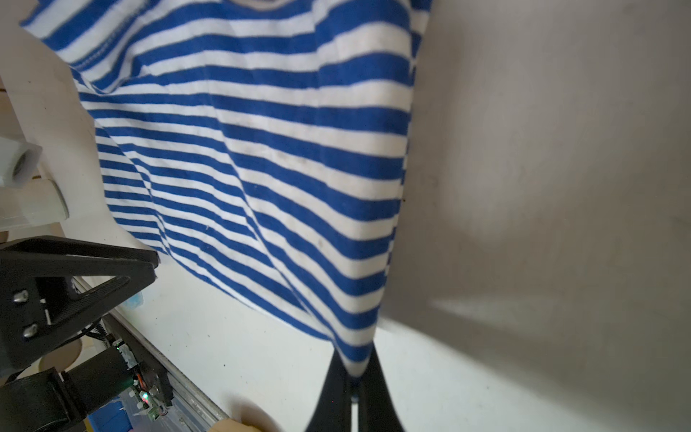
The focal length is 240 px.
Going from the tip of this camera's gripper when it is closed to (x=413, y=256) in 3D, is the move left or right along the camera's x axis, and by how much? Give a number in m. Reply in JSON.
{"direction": "right", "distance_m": 0.025}

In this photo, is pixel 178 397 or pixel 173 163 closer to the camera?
pixel 173 163

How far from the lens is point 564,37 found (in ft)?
0.185

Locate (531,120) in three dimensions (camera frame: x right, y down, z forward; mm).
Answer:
(47, -22, 63)

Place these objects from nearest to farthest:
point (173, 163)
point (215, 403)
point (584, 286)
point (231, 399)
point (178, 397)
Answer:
point (584, 286)
point (173, 163)
point (231, 399)
point (215, 403)
point (178, 397)

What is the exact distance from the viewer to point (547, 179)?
65mm

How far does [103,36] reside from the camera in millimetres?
103

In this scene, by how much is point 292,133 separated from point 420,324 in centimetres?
8.5

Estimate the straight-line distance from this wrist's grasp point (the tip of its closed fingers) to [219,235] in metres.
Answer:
0.095

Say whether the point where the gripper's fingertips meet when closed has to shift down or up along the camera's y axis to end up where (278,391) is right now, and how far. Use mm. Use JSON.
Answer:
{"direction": "down", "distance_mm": 74}

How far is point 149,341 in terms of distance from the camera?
337 millimetres

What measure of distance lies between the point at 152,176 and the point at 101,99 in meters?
0.050

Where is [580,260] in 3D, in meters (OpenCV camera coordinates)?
(0.064, 0.013, 0.067)

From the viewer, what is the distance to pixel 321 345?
135 millimetres

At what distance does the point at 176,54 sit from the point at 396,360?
5.98 inches

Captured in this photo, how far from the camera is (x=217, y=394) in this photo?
0.247 metres

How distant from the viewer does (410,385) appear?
0.363 ft

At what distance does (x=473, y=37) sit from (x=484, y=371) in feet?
0.343

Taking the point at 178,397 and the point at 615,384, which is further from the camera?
the point at 178,397

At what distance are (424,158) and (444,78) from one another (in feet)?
0.072

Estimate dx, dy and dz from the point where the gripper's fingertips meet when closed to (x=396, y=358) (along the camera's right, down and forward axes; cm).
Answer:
(2.1, 1.3, 1.6)

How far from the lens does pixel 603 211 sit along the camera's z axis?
0.202 ft

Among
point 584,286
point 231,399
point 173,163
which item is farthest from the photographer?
point 231,399

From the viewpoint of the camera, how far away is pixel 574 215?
0.065m

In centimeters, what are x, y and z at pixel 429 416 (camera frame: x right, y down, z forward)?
(3.5, 8.8, 11.0)

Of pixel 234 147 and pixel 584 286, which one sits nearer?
pixel 584 286

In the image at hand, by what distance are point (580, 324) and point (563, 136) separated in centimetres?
5.2
